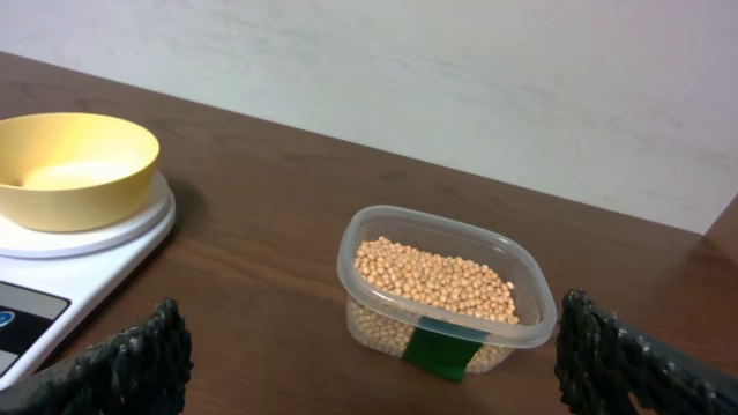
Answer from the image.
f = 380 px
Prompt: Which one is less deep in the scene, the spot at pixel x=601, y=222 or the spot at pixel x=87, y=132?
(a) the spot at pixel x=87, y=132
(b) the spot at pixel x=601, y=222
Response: (a)

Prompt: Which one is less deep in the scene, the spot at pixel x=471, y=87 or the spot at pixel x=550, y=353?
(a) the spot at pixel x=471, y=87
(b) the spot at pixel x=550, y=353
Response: (b)

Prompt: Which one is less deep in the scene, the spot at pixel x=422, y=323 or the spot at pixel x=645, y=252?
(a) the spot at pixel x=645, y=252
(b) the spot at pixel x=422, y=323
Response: (b)

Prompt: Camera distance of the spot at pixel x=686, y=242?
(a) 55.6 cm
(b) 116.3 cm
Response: (a)

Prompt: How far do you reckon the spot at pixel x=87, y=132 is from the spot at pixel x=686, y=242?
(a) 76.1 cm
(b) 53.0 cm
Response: (a)

